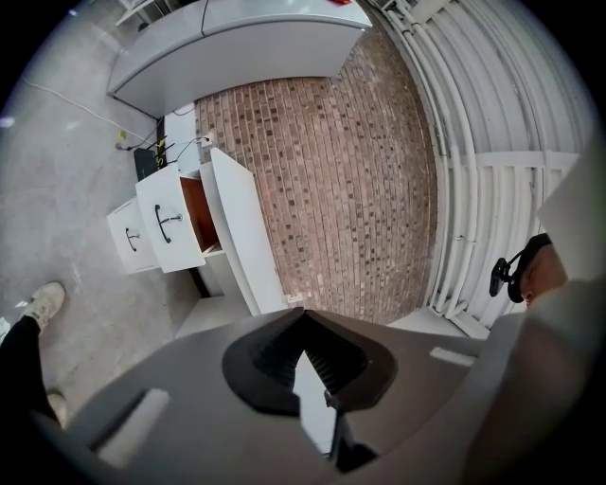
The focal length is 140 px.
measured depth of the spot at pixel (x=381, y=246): 50.4 in
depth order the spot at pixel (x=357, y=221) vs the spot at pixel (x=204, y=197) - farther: the spot at pixel (x=357, y=221)
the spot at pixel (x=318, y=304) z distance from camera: 54.1 in
